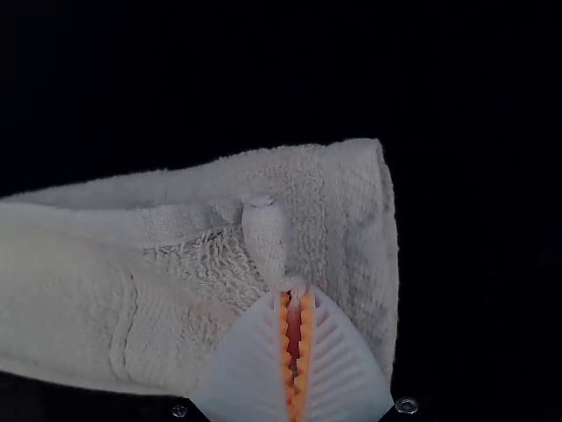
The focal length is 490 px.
Query: Out of pixel x=185, y=166 and pixel x=383, y=241, which one is the farther away? Tell me briefly.
Result: Pixel x=185, y=166 is the farther one.
